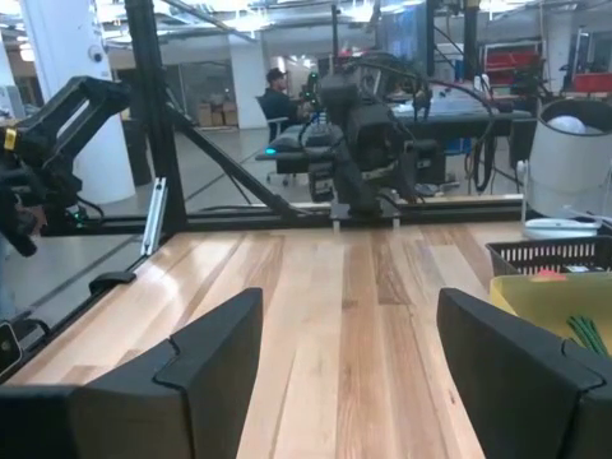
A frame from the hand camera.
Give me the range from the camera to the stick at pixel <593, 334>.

It's about 36.7 centimeters away.

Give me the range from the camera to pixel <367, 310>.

It's about 48.3 centimeters away.

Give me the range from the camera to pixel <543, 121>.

It's about 58.7 centimeters away.

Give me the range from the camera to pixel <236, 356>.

It's about 8.2 centimeters away.

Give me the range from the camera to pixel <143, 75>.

It's about 70.7 centimeters away.

